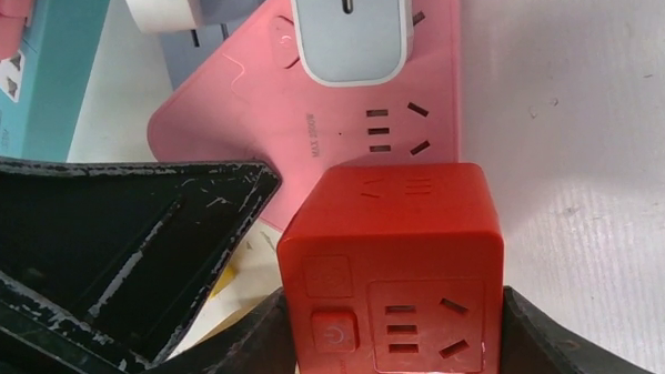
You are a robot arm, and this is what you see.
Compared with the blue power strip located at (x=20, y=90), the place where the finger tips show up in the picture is lower.
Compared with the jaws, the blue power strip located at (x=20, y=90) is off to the left.
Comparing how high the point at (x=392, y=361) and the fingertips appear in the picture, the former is lower.
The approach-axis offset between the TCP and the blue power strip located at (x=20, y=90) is 13.5 cm.
